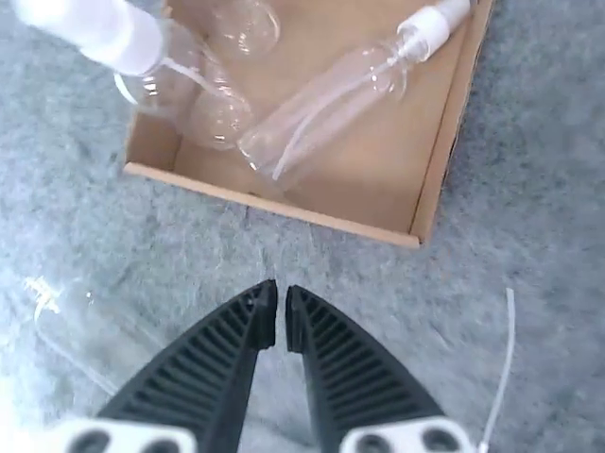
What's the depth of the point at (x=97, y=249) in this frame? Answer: 0.278 meters
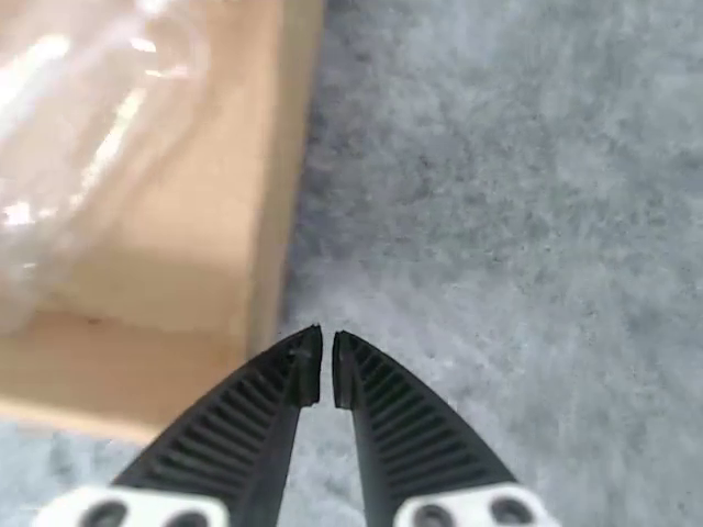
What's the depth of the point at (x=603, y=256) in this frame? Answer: 0.150 meters
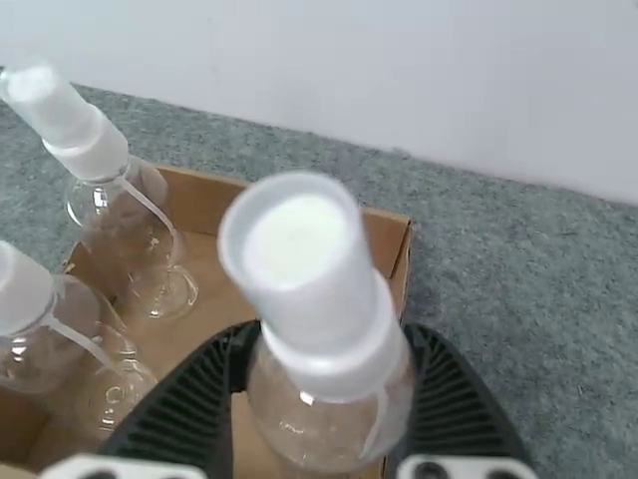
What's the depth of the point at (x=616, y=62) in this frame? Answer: 0.251 meters
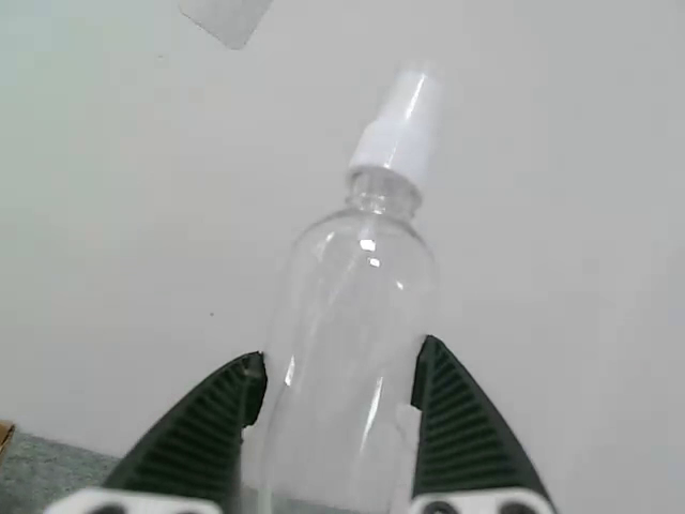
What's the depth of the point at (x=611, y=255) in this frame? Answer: 0.421 meters
